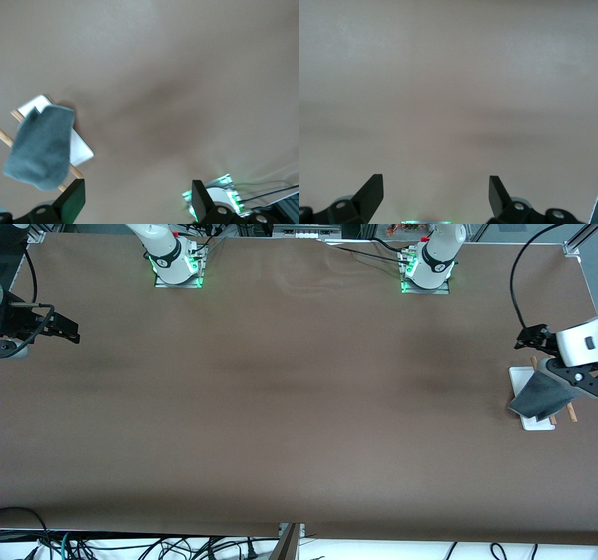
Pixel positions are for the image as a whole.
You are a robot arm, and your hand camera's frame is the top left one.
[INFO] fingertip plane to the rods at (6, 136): 9.5 inches
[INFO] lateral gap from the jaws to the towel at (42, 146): 10.0 inches left
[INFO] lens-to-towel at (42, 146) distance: 17.3 inches
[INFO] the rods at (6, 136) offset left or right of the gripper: 12.5 inches left
